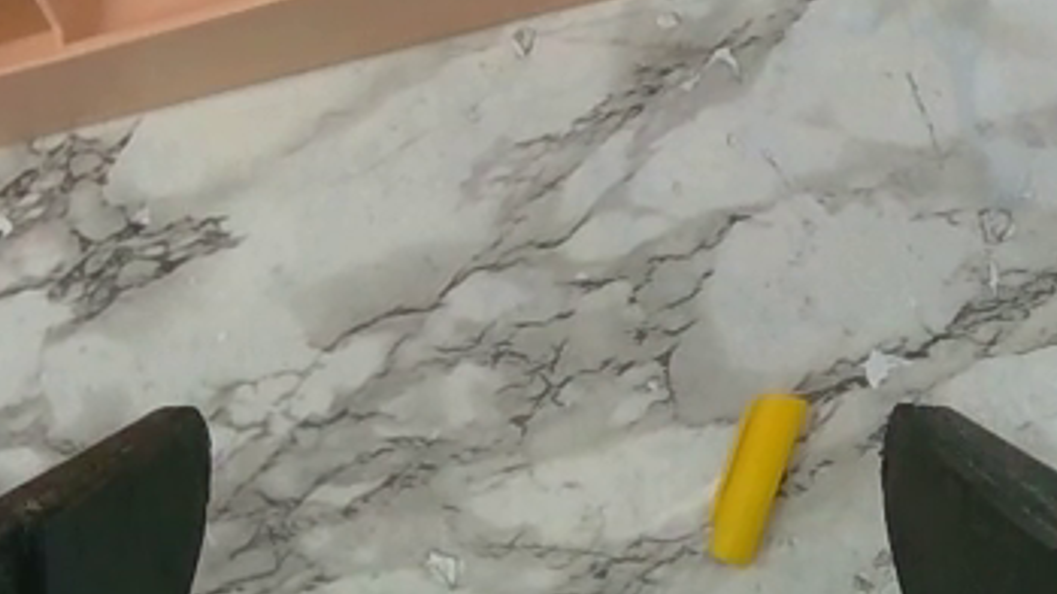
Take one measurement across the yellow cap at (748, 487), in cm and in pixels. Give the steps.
True size ≈ 4.2 cm
Edge pixels: (721, 563), (784, 392)
Size in the image = √((784 - 721)² + (563 - 392)²) = 182 px
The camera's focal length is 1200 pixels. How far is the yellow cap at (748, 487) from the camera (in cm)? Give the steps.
Depth = focal length · true size / size in the image = 1200 · 4.2 / 182 = 27.7 cm
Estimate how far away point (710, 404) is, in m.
0.296
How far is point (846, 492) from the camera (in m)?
0.281
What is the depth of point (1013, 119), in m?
0.286
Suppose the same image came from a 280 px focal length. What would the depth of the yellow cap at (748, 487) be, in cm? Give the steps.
Depth = focal length · true size / size in the image = 280 · 4.2 / 182 = 6.5 cm
